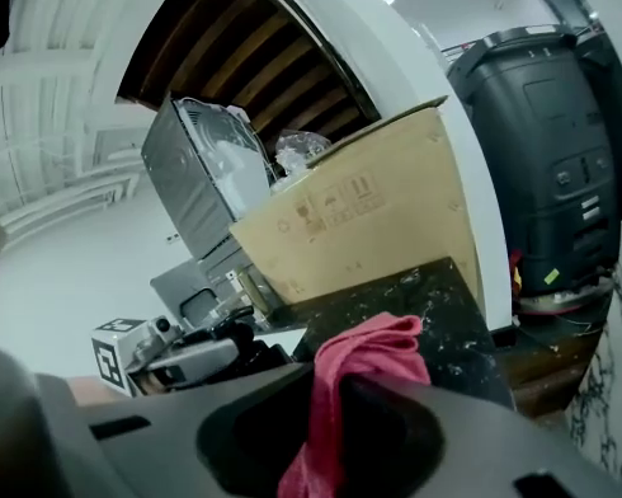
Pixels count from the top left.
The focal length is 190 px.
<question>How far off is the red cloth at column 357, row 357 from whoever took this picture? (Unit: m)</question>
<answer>0.087 m</answer>
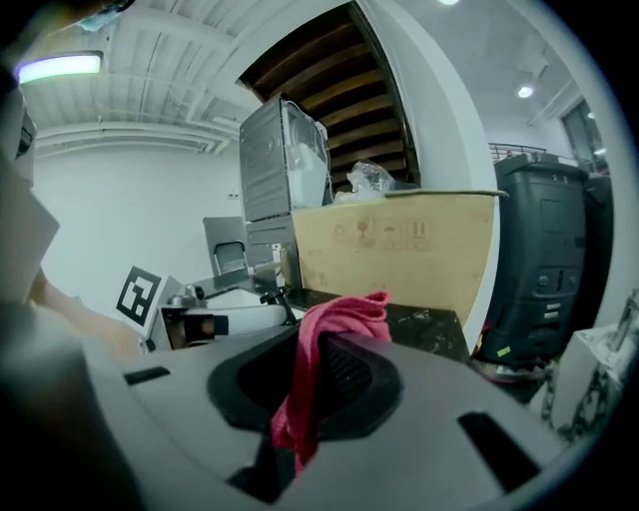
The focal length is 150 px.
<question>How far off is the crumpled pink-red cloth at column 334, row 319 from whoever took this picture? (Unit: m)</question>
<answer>0.096 m</answer>
